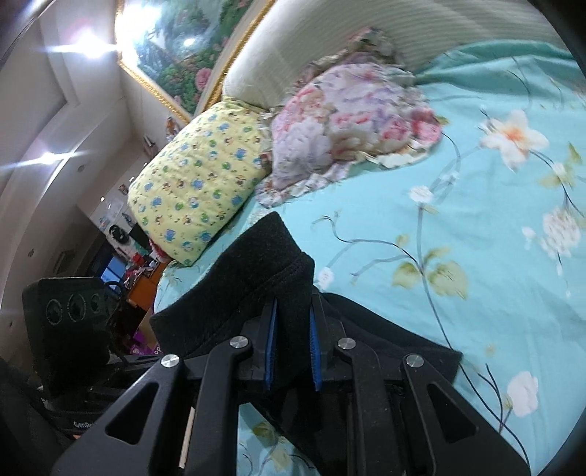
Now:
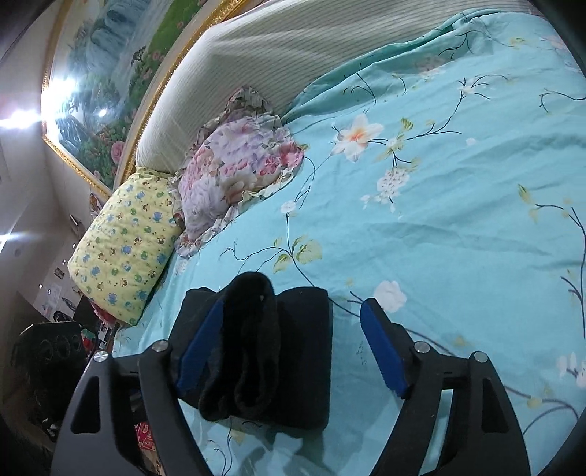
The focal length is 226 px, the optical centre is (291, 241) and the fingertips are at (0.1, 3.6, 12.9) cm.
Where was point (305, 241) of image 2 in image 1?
[445, 260]
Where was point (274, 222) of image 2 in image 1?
[399, 209]
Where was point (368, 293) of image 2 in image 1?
[504, 378]
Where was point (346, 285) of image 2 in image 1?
[485, 351]
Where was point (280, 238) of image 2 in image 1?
[407, 237]
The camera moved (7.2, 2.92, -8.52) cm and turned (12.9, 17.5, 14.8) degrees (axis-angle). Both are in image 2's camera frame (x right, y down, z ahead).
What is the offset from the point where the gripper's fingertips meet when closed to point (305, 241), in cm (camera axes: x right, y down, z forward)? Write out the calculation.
Match in image 1: (445, 260)
Lens distortion: too large to triangulate
Depth: about 29.0 cm
Right of the camera = (x - centre x) * depth / focal length = (305 - 291) * 29.0 / 226 = 1.8 cm
Down from the camera = (y - centre y) * depth / focal length = (241 - 241) * 29.0 / 226 = 0.0 cm
From the fingertips = (right, down, depth) - fingertips = (1.8, 0.0, 29.0) - (0.1, 3.6, 12.9) = (1.7, -3.6, 16.1) cm
If I closed now, would that point be between the fingertips? no
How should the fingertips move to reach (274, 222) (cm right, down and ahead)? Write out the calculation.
Match in image 1: (399, 209)
Lens distortion: too large to triangulate
Depth: about 37.5 cm
Right of the camera = (x - centre x) * depth / focal length = (274 - 291) * 37.5 / 226 = -2.8 cm
Down from the camera = (y - centre y) * depth / focal length = (222 - 241) * 37.5 / 226 = -3.2 cm
From the fingertips = (right, down, depth) - fingertips = (-2.8, -3.2, 37.5) - (0.1, 3.6, 12.9) = (-2.9, -6.8, 24.6) cm
If I closed now, would that point be between the fingertips? no
